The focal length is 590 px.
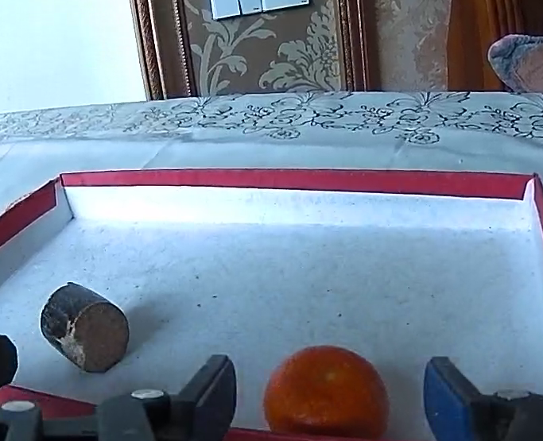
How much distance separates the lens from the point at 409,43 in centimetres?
117.4

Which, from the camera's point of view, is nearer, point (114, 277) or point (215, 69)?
point (114, 277)

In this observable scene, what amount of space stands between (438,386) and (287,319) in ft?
0.564

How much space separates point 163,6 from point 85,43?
0.471 ft

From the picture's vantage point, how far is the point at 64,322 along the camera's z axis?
0.251m

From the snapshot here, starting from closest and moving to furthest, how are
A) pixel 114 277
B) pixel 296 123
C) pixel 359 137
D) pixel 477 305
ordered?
pixel 477 305 → pixel 114 277 → pixel 359 137 → pixel 296 123

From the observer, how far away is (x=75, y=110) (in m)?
0.717

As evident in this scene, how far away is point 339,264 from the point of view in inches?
12.34

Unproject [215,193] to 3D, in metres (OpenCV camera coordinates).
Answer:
(-0.035, -0.017, 0.370)

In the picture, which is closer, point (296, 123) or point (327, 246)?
point (327, 246)

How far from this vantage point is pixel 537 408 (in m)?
0.084

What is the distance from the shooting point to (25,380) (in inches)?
10.37

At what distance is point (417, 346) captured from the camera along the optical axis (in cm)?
24.8

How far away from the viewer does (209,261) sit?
33.7 cm

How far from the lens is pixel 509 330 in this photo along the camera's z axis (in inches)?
9.70

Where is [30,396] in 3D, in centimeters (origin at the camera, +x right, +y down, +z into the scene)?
(-9.3, 6.6, 20.5)

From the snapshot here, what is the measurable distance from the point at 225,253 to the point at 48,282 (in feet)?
0.365

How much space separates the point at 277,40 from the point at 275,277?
77.9 cm

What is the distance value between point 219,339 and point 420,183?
0.473 feet

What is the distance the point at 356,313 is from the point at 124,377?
4.42 inches

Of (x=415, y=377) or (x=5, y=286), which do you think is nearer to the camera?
(x=415, y=377)

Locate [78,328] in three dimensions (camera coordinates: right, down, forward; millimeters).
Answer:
(-86, 47, 249)

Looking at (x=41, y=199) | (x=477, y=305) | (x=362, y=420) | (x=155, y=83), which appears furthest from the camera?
(x=155, y=83)
